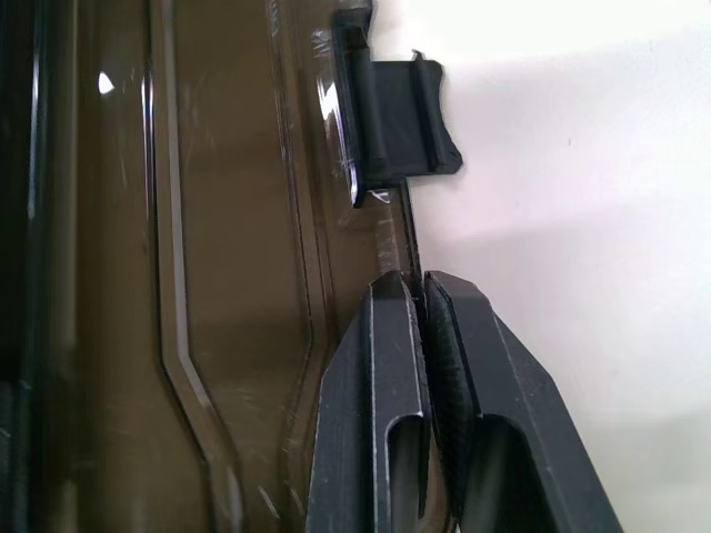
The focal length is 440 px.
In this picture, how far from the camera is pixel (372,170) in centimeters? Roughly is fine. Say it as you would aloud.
Ten centimetres
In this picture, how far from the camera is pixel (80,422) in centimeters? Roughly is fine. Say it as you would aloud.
Nine centimetres
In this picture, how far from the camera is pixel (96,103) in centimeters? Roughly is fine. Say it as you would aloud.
Eleven centimetres
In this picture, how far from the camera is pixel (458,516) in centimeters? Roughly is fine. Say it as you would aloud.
Seven centimetres
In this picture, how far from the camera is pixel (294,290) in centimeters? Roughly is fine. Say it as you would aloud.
Ten centimetres
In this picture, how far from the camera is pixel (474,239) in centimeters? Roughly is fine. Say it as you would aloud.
Eleven centimetres
